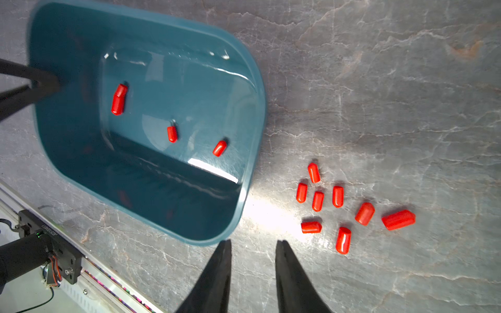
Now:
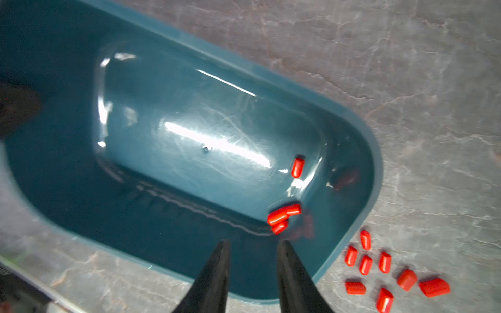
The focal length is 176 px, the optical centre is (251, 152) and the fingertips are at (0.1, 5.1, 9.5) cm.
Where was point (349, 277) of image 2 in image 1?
[305, 218]
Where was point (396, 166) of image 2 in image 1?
[336, 88]
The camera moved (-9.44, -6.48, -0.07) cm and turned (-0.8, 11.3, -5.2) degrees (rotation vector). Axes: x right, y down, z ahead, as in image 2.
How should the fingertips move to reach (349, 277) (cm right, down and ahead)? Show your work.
Same point in image 1: (305, 218)
Lens distortion: small
Without the rotation = (305, 218) rotated by (0.8, -11.3, 5.2) degrees = (263, 216)
Shift in x = 263 - 349 = -86 px
Pixels from centre = 263 - 251 = 12 px
Depth = (focal length · move right - pixels from centre · move ahead) / shift = (176 · (-9.44) - 12 · (-0.07)) / (-86) = (-1661.44 - (-0.84)) / (-86) = -1660.6 / (-86) = 19.3 cm
Right of the camera ≈ 10.8 cm
Down from the camera ≈ 12.8 cm
From the fingertips = (right, down, depth) - fingertips = (10.8, 12.8, 19.3) - (0.1, 5.1, 9.5) = (10.7, 7.7, 9.8) cm
Between the fingers? no
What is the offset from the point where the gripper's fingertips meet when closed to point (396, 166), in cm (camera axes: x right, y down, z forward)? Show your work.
Same point in image 1: (336, 88)
Lens distortion: small
Without the rotation = (336, 88) rotated by (0.8, -11.3, 5.2) degrees = (302, 96)
Shift in x = 302 - 396 = -94 px
Pixels from centre = 302 - 251 = 51 px
Depth = (focal length · move right - pixels from centre · move ahead) / shift = (176 · (-9.44) - 51 · (-0.07)) / (-94) = (-1661.44 - (-3.57)) / (-94) = -1657.87 / (-94) = 17.6 cm
Right of the camera = (x - centre x) · depth / focal length = (396 - 251) · 17.6 / 176 = 14.5 cm
Down from the camera = (y - centre y) · depth / focal length = (166 - 152) · 17.6 / 176 = 1.4 cm
From the fingertips = (right, down, depth) - fingertips = (14.5, 1.4, 17.6) - (0.1, 5.1, 9.5) = (14.4, -3.7, 8.1) cm
Between the fingers? no
